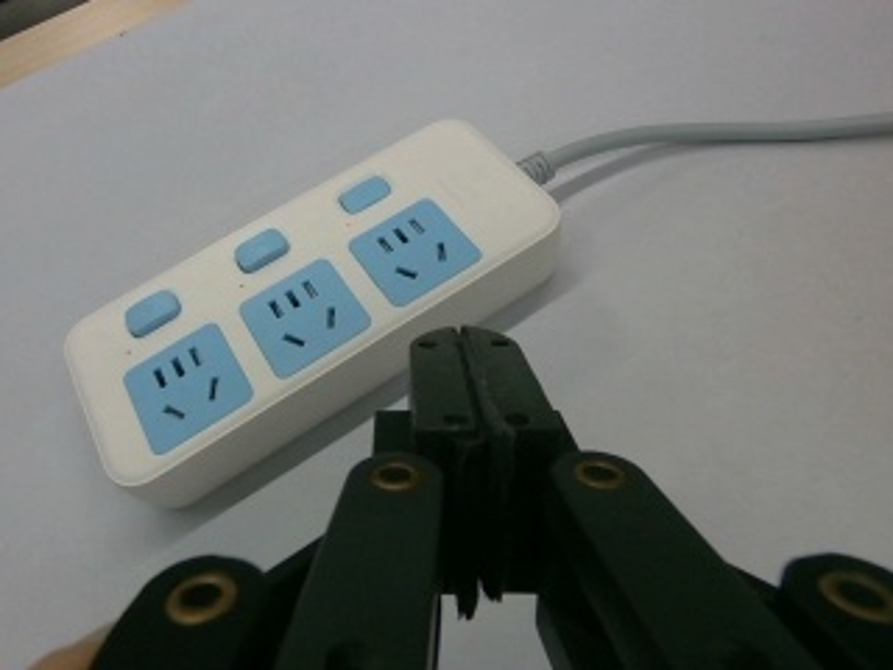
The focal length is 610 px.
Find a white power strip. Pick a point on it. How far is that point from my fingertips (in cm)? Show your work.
Where the fingertips would meet: pixel (462, 375), depth: about 11.4 cm
White power strip: pixel (263, 333), depth: about 19.2 cm
Forward = object depth - fingertip depth = 19.2 - 11.4 = 7.8 cm
Right of the fingertips: about -5.6 cm
Down from the fingertips: about -0.8 cm
Total distance = sqrt(forward^2 + right^2 + down^2) = sqrt(7.8^2 + (-5.6)^2 + (-0.8)^2) = 9.6 cm
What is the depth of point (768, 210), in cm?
23.0
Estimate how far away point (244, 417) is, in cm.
18.0
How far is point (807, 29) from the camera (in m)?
0.283
